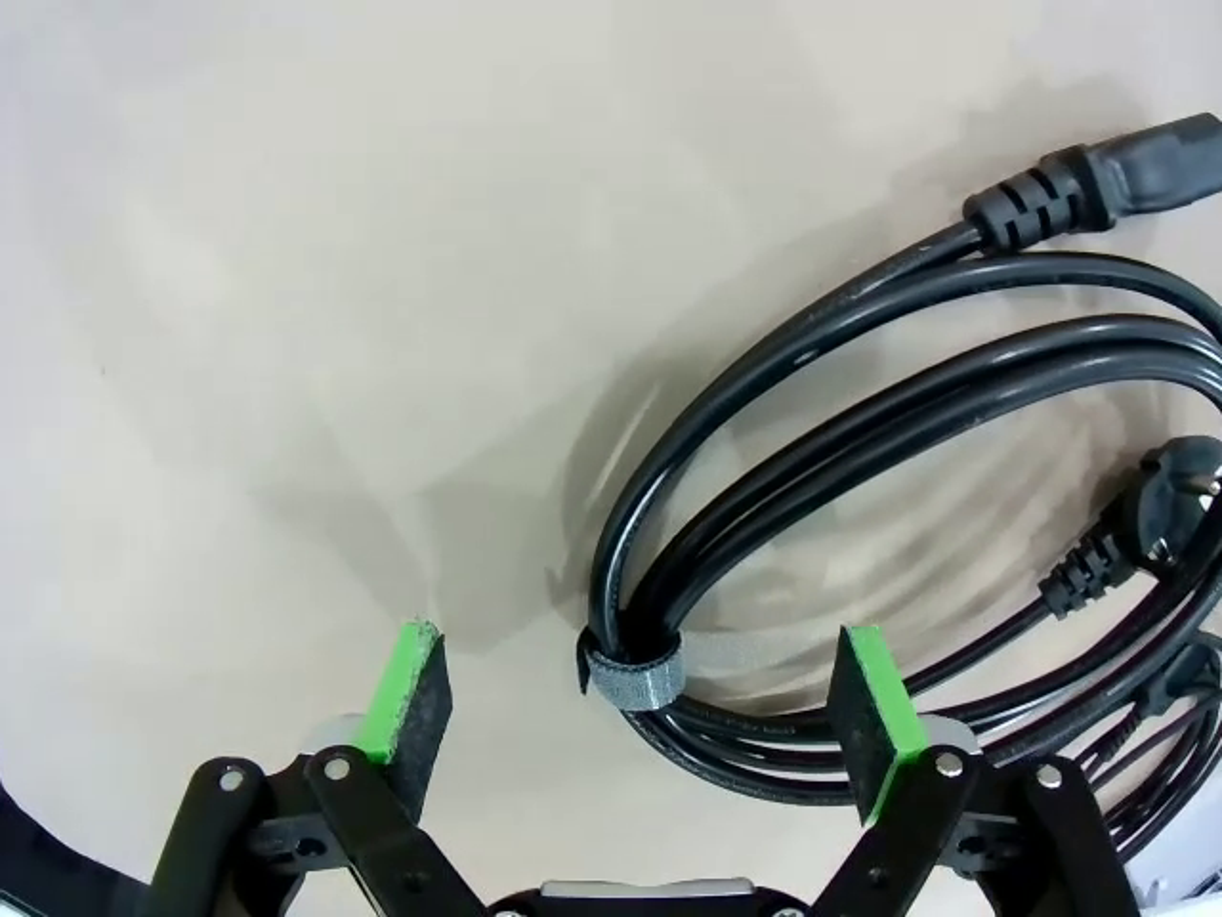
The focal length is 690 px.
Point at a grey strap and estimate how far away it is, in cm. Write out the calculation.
Position in the image: (646, 686)
Opposite edges: (592, 682), (684, 674)
Apparent span = √((684 − 592)² + (682 − 674)²) = 92 px
Actual span ≈ 1.9 cm
Distance = focal length × actual span ÷ apparent span = 690 × 1.9 ÷ 92 = 14.2 cm
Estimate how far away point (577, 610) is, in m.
0.145
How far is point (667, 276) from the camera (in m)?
0.111
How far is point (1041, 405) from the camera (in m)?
0.127
